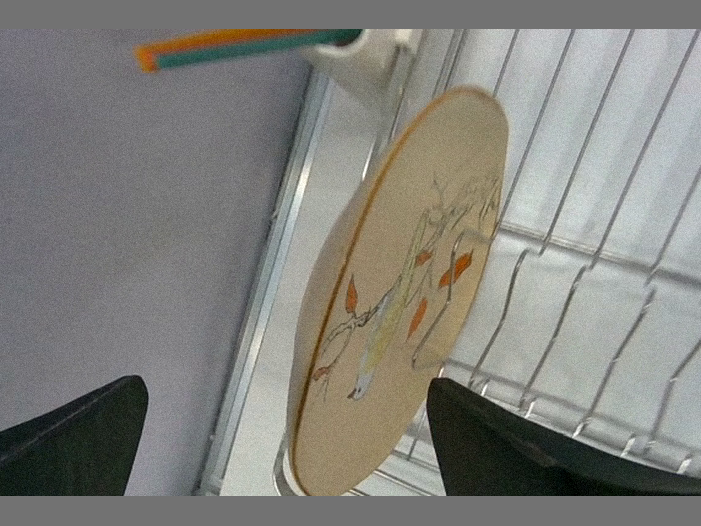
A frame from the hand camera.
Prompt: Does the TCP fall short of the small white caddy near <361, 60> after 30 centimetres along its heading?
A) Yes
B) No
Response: B)

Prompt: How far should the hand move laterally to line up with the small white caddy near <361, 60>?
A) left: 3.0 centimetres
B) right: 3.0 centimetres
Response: B)

